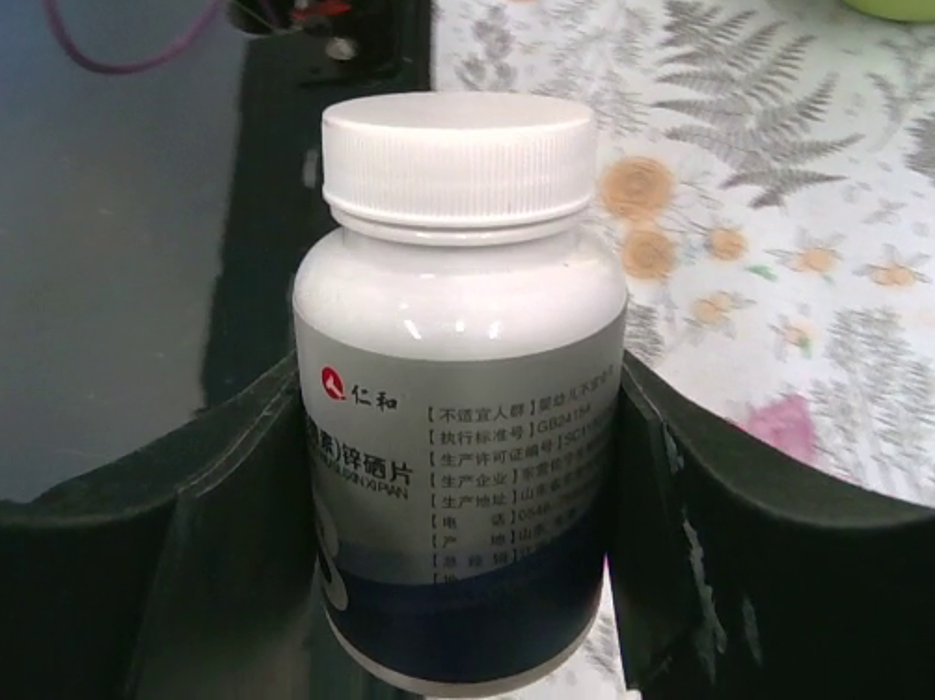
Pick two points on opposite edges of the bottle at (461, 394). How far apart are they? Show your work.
Physical size ≈ 4.5 cm
Opposite edges: (304, 394), (615, 394)
Apparent size = 615 − 304 = 311 px
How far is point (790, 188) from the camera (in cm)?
37.7
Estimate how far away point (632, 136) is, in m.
0.412
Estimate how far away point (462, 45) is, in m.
0.472
